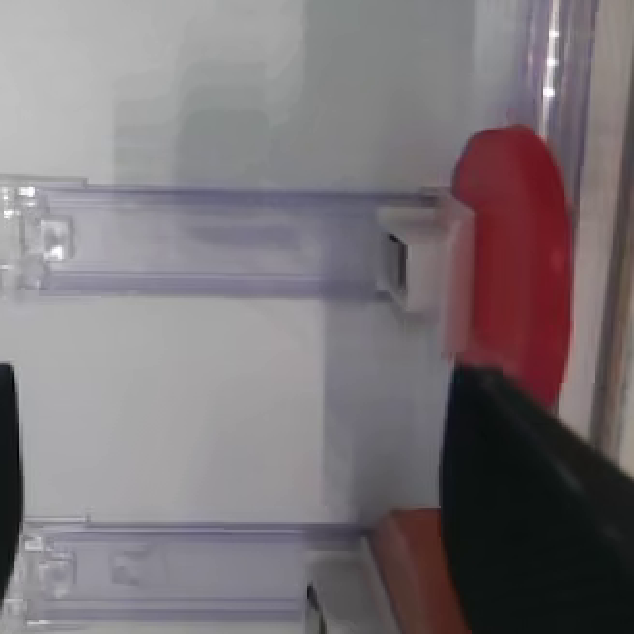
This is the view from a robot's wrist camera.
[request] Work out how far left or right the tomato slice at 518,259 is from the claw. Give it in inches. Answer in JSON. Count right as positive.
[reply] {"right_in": 2.8}
